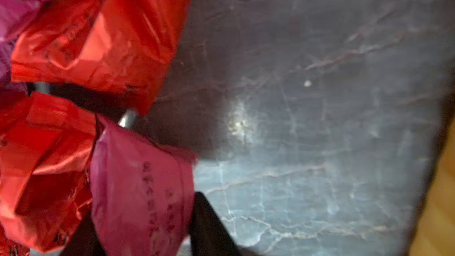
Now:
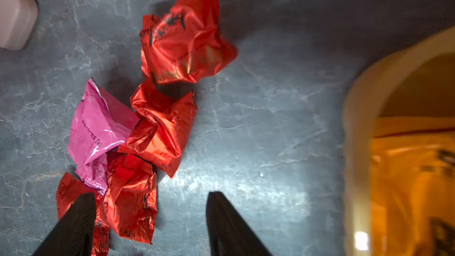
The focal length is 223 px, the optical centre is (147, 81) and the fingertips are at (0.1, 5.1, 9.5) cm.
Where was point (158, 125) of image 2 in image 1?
out of view
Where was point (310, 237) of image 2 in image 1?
[369, 168]
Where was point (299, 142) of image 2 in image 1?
[391, 9]
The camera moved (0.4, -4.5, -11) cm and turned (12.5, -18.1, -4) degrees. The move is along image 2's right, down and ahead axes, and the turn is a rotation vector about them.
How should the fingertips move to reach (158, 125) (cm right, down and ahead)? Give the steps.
Same point in image 1: out of view, so can't triangulate
Depth ≈ 17.5 cm
Right of the camera ≈ 0.8 cm
Down from the camera ≈ 3.3 cm
Offset = (right, down, depth) − fingertips = (0.8, 3.3, 17.5) − (0.1, 5.1, 9.5) = (0.7, -1.8, 8.0) cm
Is that point where the fingertips would close? no
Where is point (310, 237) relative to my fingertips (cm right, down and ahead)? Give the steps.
Same point in image 1: (369, 168)
Lens distortion: small
Corrected for the turn = (369, 168) rotated by (-12.5, 18.1, 4) degrees = (650, 347)
Shift in x = 650 − 310 = 340 px
Pixels from centre = 650 − 147 = 503 px
Depth = (focal length × move right − pixels from centre × move ahead) ÷ shift = (223 × 0.4 − 503 × (-11)) ÷ 340 = (89.2 − (-5533)) ÷ 340 = 5622.2 ÷ 340 = 16.5 cm
Right of the camera ≈ 12.1 cm
Down from the camera ≈ 10.8 cm
Offset = (right, down, depth) − fingertips = (12.1, 10.8, 16.5) − (0.1, 5.1, 9.5) = (12.0, 5.7, 7.0) cm
Is that point where the fingertips would close? no
